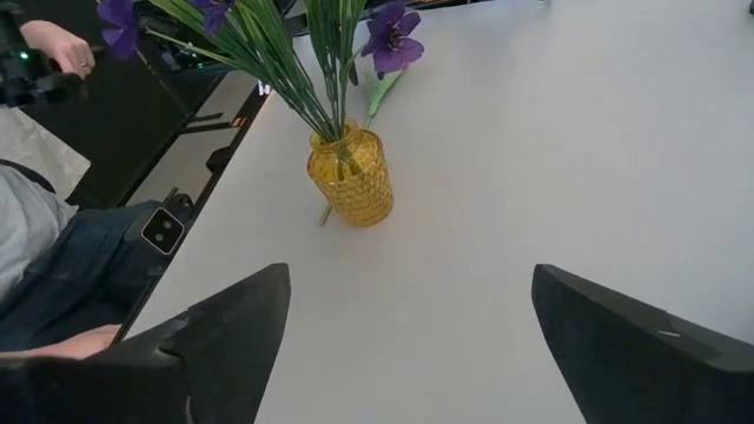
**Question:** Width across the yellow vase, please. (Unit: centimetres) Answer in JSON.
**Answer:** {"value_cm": 6.4}

